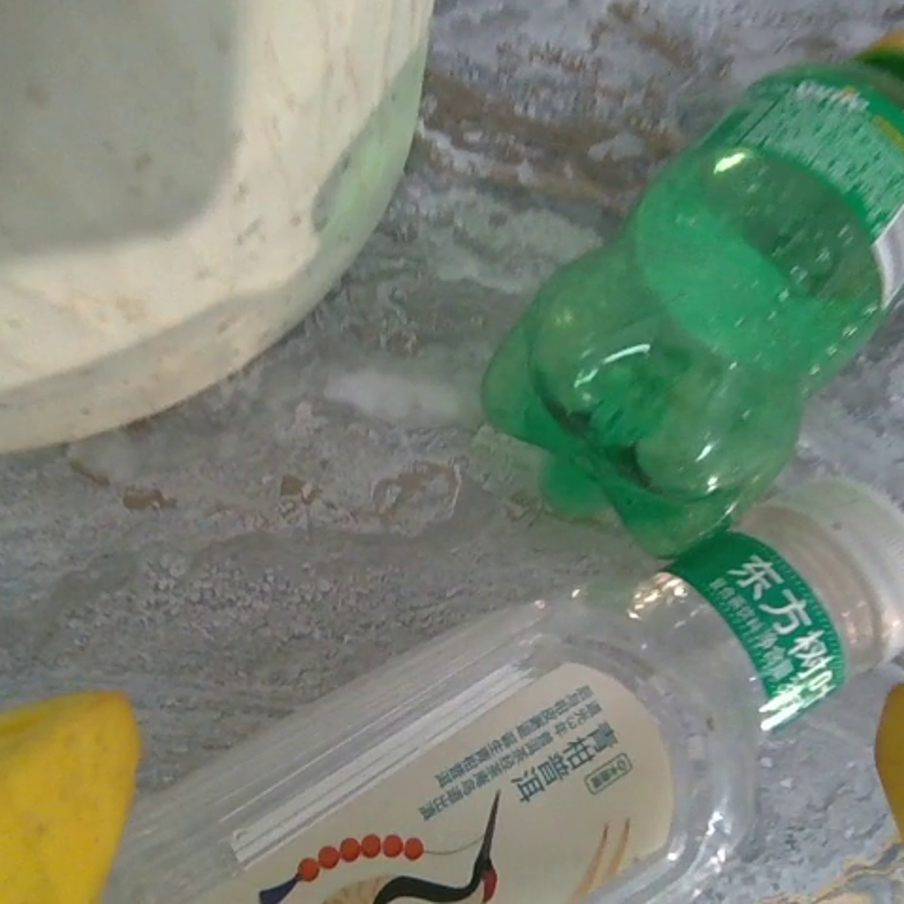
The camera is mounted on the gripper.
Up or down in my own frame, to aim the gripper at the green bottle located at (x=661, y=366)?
up
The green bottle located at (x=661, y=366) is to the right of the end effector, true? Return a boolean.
true
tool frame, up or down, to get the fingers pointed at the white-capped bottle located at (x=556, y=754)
down
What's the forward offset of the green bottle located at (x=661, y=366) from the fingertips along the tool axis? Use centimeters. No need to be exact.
approximately 5 centimeters
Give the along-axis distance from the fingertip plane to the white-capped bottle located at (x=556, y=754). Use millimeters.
approximately 15 millimeters
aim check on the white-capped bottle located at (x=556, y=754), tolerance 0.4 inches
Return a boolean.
false
